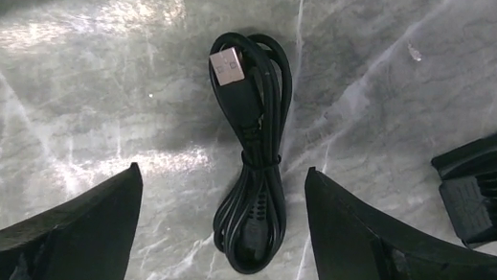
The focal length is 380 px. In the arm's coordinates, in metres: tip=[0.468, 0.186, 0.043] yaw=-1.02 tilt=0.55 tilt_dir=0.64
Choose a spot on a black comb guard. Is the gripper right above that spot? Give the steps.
Black comb guard: at (486, 190)
Spot straight below the gripper: (228, 150)
Offset right in the image: about 0.116 m
Offset up in the image: about -0.014 m
Image right, in the arm's axes = (cos(yaw), sin(yaw)) = (cos(-1.02), sin(-1.02)) = (0.523, -0.852)
Image up, in the arm's axes = (-sin(yaw), cos(yaw)) = (0.852, 0.523)
Move = offset right * image right + offset up * image up = 0.116 * (0.523, -0.852) + (-0.014) * (0.852, 0.523) = (0.049, -0.106) m
New position = tip + move = (0.468, 0.186) + (0.049, -0.106) = (0.517, 0.080) m
Length of the move = sqrt(0.049^2 + (-0.106)^2) = 0.117 m
Lined up (within 0.02 m)? 0.117 >= 0.02, so no
